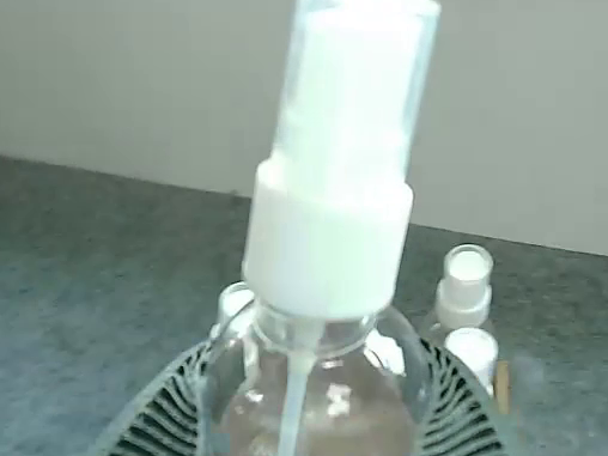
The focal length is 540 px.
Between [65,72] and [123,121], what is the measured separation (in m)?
0.062

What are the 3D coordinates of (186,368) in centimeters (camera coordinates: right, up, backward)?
(-2.2, -2.6, -10.2)

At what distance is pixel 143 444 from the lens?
0.273 feet

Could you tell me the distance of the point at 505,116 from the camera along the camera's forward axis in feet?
1.236

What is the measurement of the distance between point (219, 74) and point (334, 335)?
38.6cm

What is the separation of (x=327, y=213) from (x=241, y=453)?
0.144 feet

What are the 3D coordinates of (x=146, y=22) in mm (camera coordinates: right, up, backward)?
(-122, 160, -435)

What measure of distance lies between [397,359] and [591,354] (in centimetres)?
30.6

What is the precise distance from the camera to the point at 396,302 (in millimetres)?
389

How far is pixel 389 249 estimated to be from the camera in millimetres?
82

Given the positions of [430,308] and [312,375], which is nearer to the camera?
[312,375]

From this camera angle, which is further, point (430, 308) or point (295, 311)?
point (430, 308)

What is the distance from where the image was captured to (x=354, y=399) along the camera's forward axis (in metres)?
0.091

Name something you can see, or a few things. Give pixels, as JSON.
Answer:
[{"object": "clear bottle", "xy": [316, 399]}]

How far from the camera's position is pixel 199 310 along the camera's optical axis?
0.397 meters

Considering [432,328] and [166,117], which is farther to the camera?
[166,117]

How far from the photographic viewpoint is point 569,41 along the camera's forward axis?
33.3cm

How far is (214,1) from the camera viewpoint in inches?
15.93
